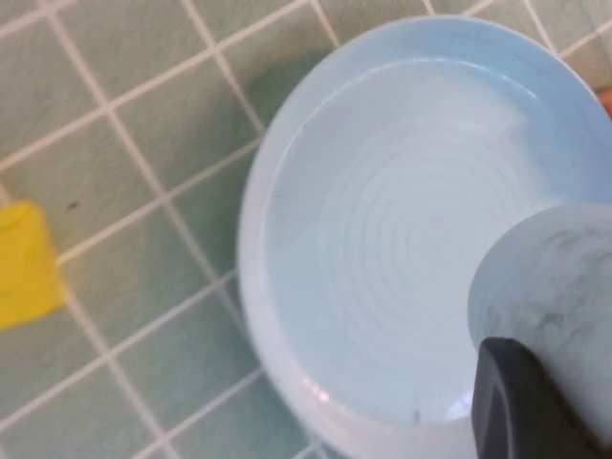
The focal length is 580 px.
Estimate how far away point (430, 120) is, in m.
0.258
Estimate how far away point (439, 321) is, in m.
0.256
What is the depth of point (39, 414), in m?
0.212
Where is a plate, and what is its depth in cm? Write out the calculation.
Position in the image: (382, 209)
Endpoints: (301, 422), (513, 31)
Span in pixels = sqrt((513 - 301)**2 + (422 - 31)**2) = 445 px
Actual span ~ 18.8 cm
Depth = focal length * actual span / span in pixels = 580 * 18.8 / 445 = 24.5 cm
